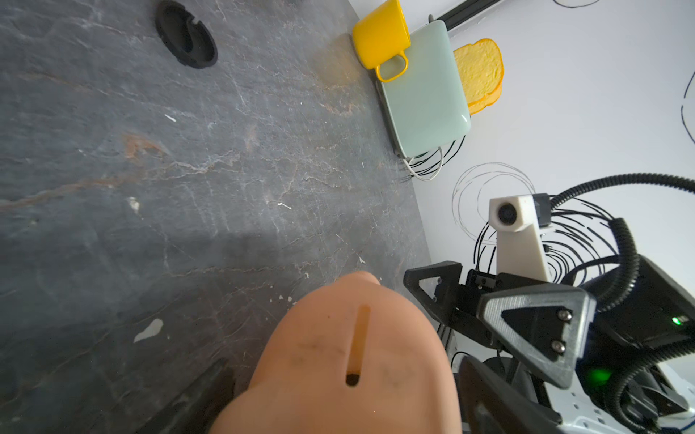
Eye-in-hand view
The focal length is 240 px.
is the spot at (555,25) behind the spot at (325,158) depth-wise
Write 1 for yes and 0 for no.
1

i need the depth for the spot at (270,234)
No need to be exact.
The depth is 18 centimetres.

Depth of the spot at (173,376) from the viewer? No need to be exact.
Estimated at 11 centimetres.

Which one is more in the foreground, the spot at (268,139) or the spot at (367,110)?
The spot at (268,139) sits closer.

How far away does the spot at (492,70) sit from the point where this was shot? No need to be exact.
Roughly 48 centimetres from the viewpoint.

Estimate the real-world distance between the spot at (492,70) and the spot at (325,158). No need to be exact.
Roughly 43 centimetres.

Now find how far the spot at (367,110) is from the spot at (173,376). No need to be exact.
~46 centimetres

